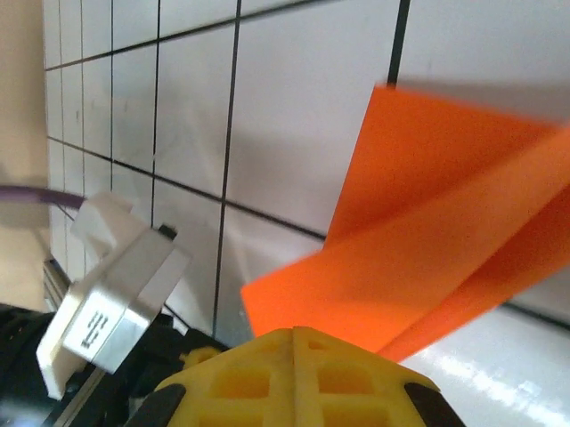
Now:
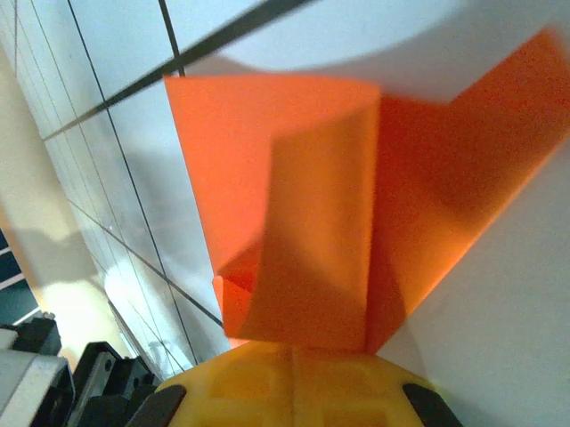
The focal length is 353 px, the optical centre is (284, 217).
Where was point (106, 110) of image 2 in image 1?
[232, 24]
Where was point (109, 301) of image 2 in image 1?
[47, 259]
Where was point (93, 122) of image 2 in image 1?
[192, 38]
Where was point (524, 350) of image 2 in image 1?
out of view
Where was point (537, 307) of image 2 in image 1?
out of view
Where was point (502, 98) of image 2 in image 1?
out of view
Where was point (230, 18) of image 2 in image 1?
out of view
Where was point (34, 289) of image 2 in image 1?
out of view
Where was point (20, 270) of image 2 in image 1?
out of view
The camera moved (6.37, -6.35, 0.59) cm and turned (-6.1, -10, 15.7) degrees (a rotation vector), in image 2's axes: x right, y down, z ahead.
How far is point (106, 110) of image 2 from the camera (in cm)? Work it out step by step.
In image 1: (232, 24)
Lens distortion: small
Without the rotation = (232, 24) rotated by (6.1, 10, -15.7) degrees = (235, -8)
Parallax in x = 235 - 106 = 129 px
Pixels from centre = 235 - 284 = -49 px
Depth = (focal length · move right - pixels from centre · move ahead) / parallax = (353 · 6.37 - (-49) · 0.59) / 129 = (2248.61 - (-28.91)) / 129 = 2277.52 / 129 = 17.7 cm
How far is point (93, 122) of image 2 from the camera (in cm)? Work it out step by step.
In image 1: (192, 38)
Lens distortion: small
Without the rotation = (192, 38) rotated by (6.1, 10, -15.7) degrees = (201, 22)
Parallax in x = 201 - 93 = 108 px
Pixels from centre = 201 - 284 = -83 px
Depth = (focal length · move right - pixels from centre · move ahead) / parallax = (353 · 6.37 - (-83) · 0.59) / 108 = (2248.61 - (-48.97)) / 108 = 2297.58 / 108 = 21.3 cm
